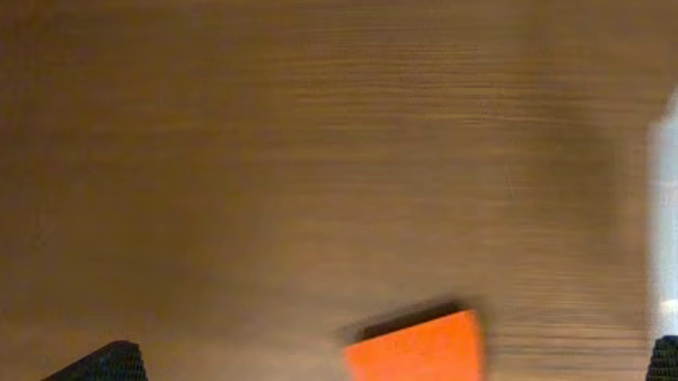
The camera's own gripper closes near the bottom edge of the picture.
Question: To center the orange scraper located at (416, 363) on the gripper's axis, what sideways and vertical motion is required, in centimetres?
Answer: 1.1 to the right and 21.0 down

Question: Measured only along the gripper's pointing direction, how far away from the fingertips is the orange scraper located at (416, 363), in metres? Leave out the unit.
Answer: 0.209

